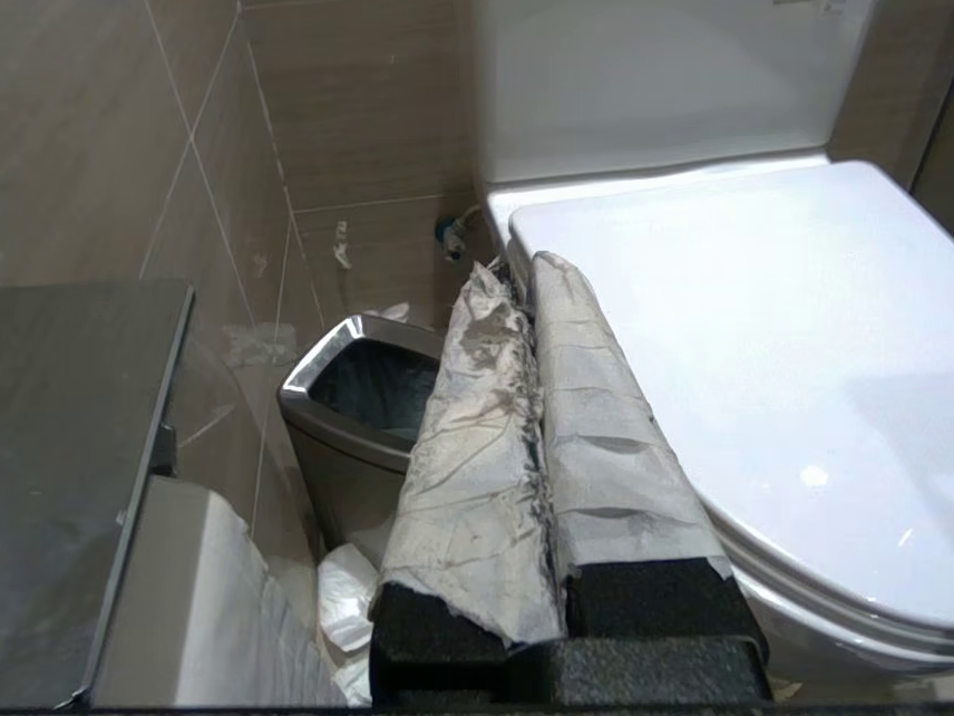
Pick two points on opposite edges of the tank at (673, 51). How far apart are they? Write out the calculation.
Real span ≈ 39.8 cm
Endpoints: (468, 51), (858, 51)
Span in the image = 858 - 468 = 390 px
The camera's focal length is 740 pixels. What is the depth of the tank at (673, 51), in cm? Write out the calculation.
Distance = focal length · real span / span in the image = 740 · 39.8 / 390 = 75.5 cm
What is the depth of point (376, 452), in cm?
73.8
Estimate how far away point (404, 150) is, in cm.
110.7
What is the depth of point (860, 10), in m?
0.724
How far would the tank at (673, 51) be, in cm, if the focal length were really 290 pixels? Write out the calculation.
Distance = focal length · real span / span in the image = 290 · 39.8 / 390 = 29.6 cm
